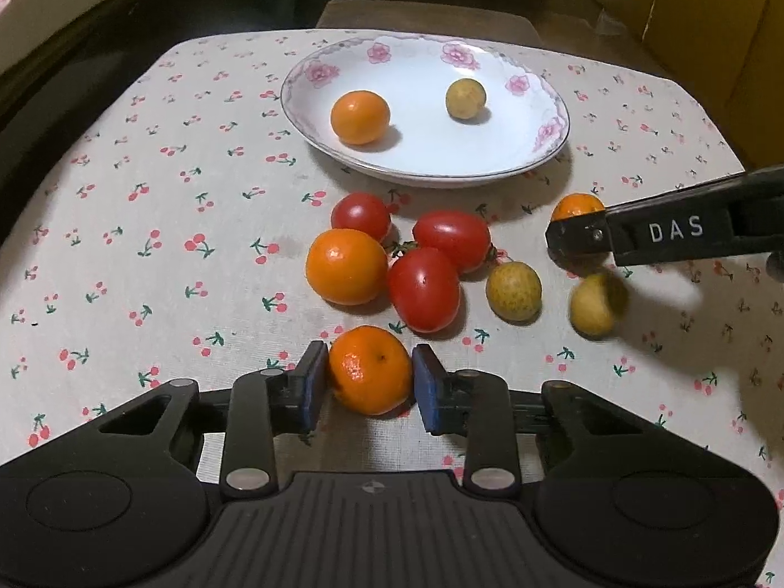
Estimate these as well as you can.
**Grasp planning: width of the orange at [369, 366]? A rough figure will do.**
3 cm

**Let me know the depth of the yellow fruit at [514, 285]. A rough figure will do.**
17 cm

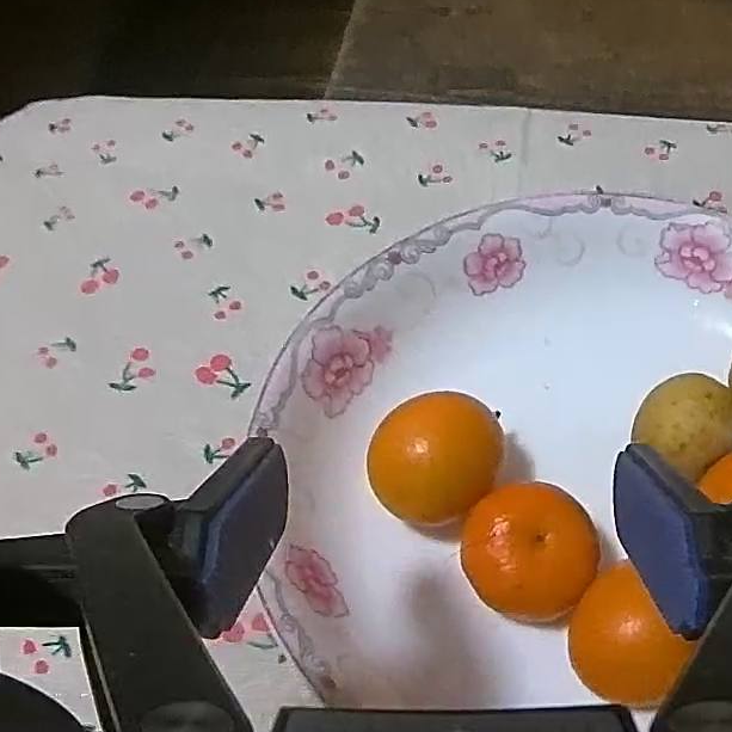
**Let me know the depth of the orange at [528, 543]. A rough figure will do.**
20 cm

